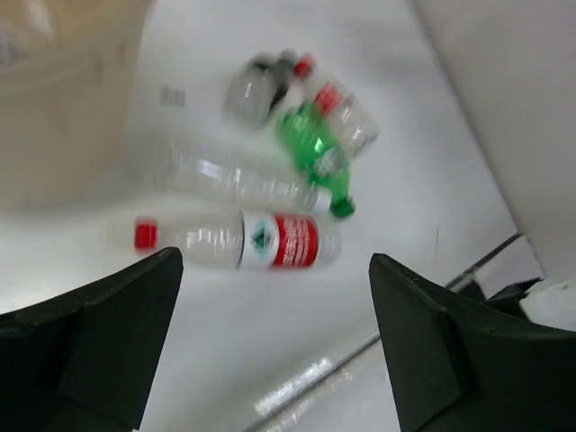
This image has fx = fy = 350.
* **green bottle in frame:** Yes
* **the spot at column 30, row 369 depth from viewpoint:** 63 millimetres
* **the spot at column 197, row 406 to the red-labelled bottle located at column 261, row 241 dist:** 177 millimetres
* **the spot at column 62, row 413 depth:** 76 millimetres
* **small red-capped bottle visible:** Yes
